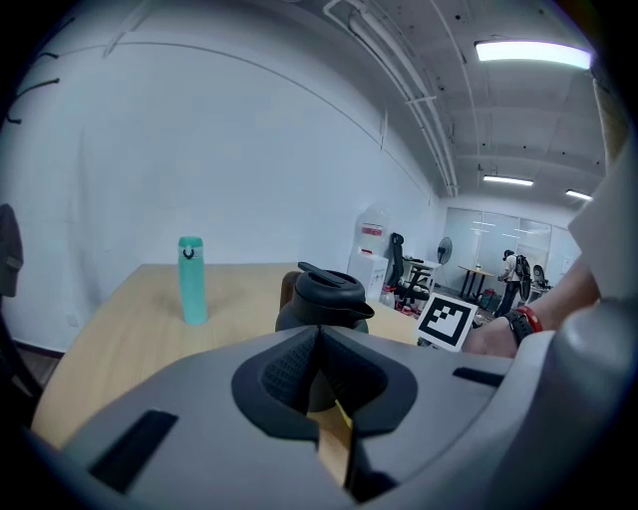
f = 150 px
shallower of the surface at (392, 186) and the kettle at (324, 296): the kettle at (324, 296)
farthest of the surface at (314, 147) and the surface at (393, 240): the surface at (393, 240)
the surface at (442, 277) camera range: 4.03 m
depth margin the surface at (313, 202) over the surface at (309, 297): 0.99 m
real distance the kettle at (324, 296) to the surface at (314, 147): 1.27 m
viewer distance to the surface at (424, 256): 3.53 m
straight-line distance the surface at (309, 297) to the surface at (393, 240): 2.29 m
